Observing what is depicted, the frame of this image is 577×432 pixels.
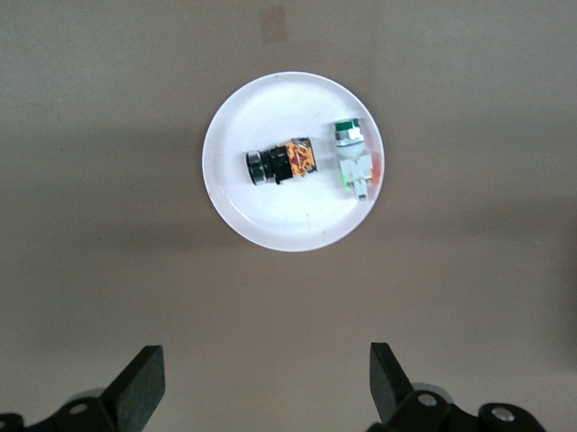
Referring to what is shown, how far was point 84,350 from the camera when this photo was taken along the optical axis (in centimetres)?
45.6

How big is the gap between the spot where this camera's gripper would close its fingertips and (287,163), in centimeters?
21.3

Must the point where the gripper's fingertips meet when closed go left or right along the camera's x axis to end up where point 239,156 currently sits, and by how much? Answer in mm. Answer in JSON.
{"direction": "left", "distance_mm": 44}

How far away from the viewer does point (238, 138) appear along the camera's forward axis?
0.361 meters

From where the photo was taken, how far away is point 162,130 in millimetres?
360

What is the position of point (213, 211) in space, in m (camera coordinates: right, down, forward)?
(-0.087, -0.009, 0.391)

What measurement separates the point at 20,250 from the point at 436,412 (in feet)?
1.551

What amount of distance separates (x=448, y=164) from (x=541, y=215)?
130 mm

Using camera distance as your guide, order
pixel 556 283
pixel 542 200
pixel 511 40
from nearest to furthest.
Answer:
pixel 511 40
pixel 542 200
pixel 556 283

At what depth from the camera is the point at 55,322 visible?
1.446 ft

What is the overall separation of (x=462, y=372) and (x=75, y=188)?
21.14 inches

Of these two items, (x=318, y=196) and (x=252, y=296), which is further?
(x=252, y=296)

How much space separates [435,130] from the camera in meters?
0.362

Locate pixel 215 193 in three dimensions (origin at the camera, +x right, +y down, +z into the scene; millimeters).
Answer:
(-81, -28, 373)

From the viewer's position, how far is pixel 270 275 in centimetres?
42.0

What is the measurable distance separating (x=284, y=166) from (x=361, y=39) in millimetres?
142

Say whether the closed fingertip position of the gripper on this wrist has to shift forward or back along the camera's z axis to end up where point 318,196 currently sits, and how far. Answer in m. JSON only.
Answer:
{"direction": "forward", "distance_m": 0.221}

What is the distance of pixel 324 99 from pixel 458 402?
456 millimetres

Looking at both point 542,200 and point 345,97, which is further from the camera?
point 542,200

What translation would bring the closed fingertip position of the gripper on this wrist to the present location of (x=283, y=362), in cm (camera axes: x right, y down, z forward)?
(0.0, 12.8, 30.0)

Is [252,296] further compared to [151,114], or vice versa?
[252,296]

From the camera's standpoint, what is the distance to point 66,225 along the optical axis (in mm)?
395

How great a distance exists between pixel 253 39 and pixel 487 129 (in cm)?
25.4

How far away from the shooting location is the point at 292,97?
1.139 ft

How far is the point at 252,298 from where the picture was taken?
0.430m

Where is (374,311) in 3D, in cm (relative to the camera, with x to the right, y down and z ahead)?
(10.5, 11.6, 43.9)

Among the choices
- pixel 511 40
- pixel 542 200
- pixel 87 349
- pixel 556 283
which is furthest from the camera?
pixel 87 349
